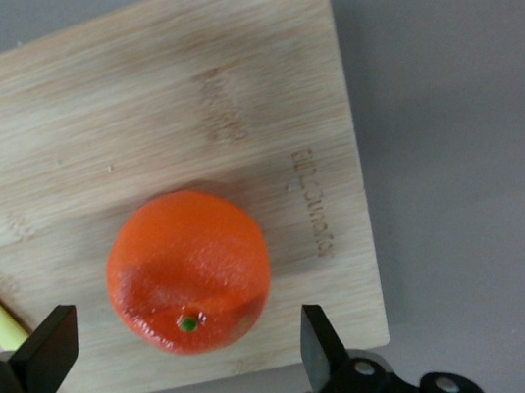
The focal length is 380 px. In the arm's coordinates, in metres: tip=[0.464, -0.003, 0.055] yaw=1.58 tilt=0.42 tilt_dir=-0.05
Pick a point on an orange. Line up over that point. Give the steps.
Orange: pixel (188, 270)
Where the gripper would land: (190, 313)
Gap right in the picture ~ 0.000 m
Gap up in the picture ~ 0.025 m
Picture right, in the arm's axes = (cos(yaw), sin(yaw)) = (cos(1.58), sin(1.58)) = (-0.009, 1.000)
Picture up, in the arm's axes = (-sin(yaw), cos(yaw)) = (-1.000, -0.009)
Move = gap right * picture right + gap up * picture up = 0.000 * (-0.009, 1.000) + 0.025 * (-1.000, -0.009) = (-0.025, 0.000) m
Goal = tip + move = (0.464, -0.003) + (-0.025, 0.000) = (0.439, -0.003) m
Length of the move = sqrt((-0.025)**2 + 0.000**2) = 0.025 m
Lined up to begin with (within 0.02 m)? 0.025 >= 0.02, so no
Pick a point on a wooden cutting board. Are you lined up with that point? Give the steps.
Wooden cutting board: pixel (141, 107)
Where the gripper would land: (190, 313)
Gap right in the picture ~ -0.022 m
Gap up in the picture ~ 0.075 m
Picture right, in the arm's axes = (cos(yaw), sin(yaw)) = (cos(1.58), sin(1.58)) = (-0.009, 1.000)
Picture up, in the arm's axes = (-sin(yaw), cos(yaw)) = (-1.000, -0.009)
Move = gap right * picture right + gap up * picture up = -0.022 * (-0.009, 1.000) + 0.075 * (-1.000, -0.009) = (-0.075, -0.023) m
Goal = tip + move = (0.464, -0.003) + (-0.075, -0.023) = (0.389, -0.026) m
Length of the move = sqrt((-0.075)**2 + (-0.023)**2) = 0.078 m
Lined up (within 0.02 m)? 0.078 >= 0.02, so no
